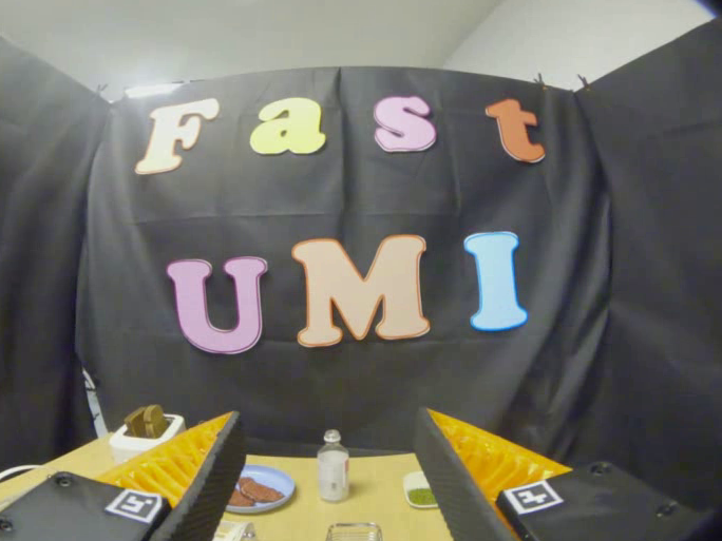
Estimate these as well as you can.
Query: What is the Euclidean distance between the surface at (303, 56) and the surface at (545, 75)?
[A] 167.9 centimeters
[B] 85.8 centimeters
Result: [A]
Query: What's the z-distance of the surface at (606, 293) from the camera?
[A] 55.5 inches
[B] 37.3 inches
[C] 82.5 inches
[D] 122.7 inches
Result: [B]
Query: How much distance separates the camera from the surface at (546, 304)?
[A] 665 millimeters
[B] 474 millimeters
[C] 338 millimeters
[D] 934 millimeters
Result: [D]
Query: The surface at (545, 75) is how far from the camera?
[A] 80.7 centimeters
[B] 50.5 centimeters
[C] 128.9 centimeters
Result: [C]
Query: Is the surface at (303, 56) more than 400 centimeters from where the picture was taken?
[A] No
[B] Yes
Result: [A]
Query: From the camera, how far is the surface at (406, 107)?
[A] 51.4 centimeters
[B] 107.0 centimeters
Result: [B]
